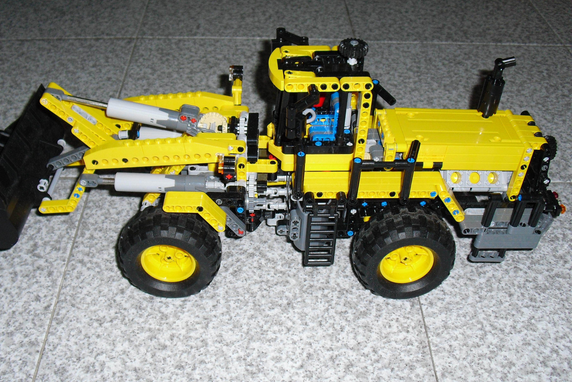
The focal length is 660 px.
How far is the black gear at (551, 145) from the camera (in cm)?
53.6
